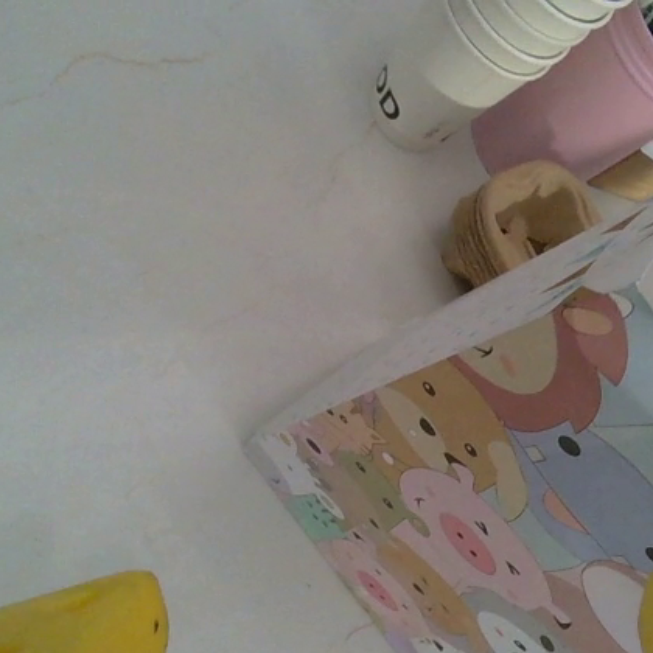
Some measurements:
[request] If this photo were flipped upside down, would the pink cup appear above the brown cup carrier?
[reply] No.
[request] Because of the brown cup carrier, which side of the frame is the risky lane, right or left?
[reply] Right.
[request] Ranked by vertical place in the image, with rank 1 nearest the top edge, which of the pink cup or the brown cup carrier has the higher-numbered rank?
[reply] The brown cup carrier.
